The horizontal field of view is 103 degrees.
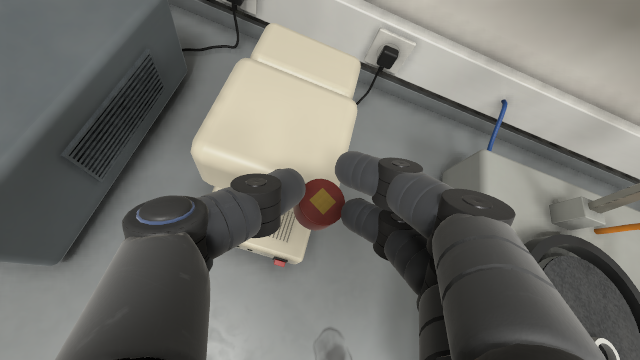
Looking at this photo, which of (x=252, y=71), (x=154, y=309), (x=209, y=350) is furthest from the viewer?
(x=209, y=350)

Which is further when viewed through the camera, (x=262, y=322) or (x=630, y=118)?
(x=630, y=118)

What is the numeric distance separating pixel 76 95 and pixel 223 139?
0.783ft

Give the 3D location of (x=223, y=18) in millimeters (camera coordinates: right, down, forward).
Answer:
(-234, -392, 622)

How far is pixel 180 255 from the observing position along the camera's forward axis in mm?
74

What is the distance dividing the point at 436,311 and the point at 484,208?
3.8 cm

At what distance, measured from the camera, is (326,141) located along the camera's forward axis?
247 mm

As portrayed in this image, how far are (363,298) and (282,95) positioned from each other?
403 mm

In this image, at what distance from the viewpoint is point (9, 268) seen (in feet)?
1.229

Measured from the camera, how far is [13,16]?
318 millimetres

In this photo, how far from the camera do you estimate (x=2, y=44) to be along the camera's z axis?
11.88 inches

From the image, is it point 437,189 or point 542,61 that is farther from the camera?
point 542,61

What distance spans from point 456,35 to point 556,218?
41.0cm

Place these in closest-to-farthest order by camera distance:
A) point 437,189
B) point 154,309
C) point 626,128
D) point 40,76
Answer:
point 154,309 → point 437,189 → point 40,76 → point 626,128

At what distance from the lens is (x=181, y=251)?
7.6cm

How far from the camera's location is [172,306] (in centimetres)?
5.9

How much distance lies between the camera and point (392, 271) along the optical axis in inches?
20.45

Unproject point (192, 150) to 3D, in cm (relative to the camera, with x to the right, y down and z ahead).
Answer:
(-10.9, -2.5, 21.9)

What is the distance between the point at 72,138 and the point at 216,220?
0.360 meters

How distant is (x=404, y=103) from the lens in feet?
2.306

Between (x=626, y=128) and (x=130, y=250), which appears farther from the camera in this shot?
(x=626, y=128)

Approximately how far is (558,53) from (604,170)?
1.583 ft

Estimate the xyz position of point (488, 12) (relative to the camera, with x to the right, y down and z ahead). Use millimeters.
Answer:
(319, -317, 486)
